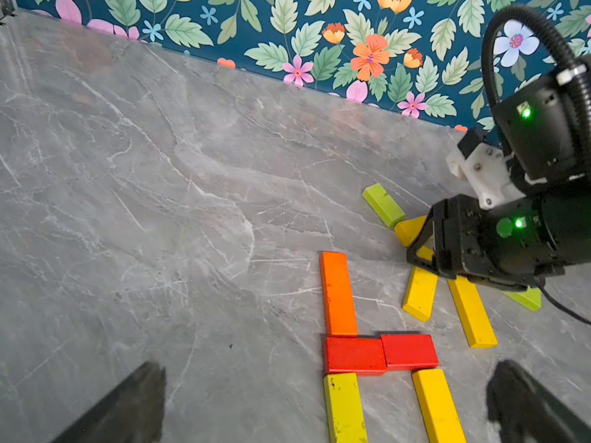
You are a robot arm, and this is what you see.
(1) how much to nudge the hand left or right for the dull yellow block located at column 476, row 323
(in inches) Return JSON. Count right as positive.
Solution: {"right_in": 6.5}
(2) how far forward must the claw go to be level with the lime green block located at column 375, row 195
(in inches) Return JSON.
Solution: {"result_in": 14.1}
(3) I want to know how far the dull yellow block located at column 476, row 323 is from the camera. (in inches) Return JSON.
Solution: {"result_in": 15.5}
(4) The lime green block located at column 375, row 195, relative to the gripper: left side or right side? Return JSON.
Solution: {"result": "right"}
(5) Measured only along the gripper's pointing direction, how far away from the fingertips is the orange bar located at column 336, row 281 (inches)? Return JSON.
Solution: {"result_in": 8.7}
